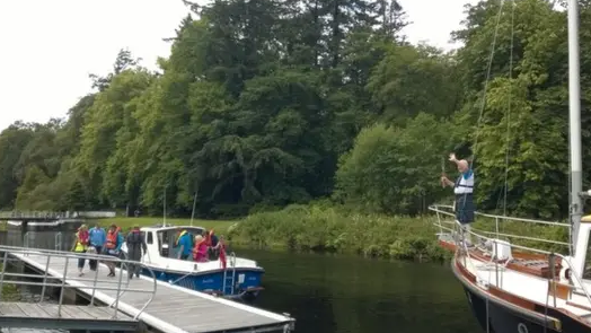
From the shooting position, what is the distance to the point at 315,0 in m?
75.2

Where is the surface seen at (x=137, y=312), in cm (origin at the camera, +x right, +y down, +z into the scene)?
(-376, 345, 1513)

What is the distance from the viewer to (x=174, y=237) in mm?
23628

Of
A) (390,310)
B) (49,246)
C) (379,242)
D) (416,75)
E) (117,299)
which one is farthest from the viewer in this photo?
(416,75)

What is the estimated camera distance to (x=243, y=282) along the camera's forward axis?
20.9 m

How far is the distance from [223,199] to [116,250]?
4425 centimetres

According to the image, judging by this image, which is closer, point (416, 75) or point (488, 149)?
point (488, 149)

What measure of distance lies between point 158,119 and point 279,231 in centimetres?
2956

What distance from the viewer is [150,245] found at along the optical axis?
23.9 metres

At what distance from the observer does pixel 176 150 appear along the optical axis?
69310 millimetres

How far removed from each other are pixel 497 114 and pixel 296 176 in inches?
1083

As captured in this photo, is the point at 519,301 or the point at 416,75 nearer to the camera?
the point at 519,301

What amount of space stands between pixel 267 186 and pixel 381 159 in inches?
725

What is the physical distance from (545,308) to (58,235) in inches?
1935

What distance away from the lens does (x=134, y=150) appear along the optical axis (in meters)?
75.1

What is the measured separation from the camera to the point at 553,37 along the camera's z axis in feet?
134

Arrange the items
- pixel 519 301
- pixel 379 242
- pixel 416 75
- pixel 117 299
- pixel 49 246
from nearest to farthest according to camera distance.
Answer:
pixel 519 301, pixel 117 299, pixel 379 242, pixel 49 246, pixel 416 75

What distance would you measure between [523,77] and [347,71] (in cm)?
3152

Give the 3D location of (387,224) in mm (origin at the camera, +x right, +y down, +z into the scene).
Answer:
(6040, 3778, 41719)

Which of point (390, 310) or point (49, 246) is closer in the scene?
point (390, 310)

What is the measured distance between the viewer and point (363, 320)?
1905cm

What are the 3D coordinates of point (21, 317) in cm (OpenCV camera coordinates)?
(-548, 303, 1279)

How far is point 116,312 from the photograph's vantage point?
46.7 ft
